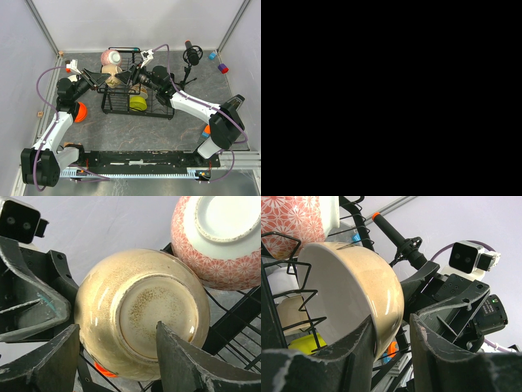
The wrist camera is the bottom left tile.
Pixel column 130, row 317: less than 10 centimetres from camera? Yes or no?
no
Who is nearer to the camera, the pink bowl at column 240, row 228 or pixel column 81, row 364?
the pink bowl at column 240, row 228
How far is pixel column 59, row 274 away from the pink bowl at column 240, row 228? I need it in cm.
16.5 centimetres
How far are pixel column 195, row 242 and pixel column 81, row 364 from each other? I need it in cm.
16.1 centimetres
Work out which of pixel column 123, row 221 and pixel column 39, row 233 is closer to the camera.
pixel column 39, row 233
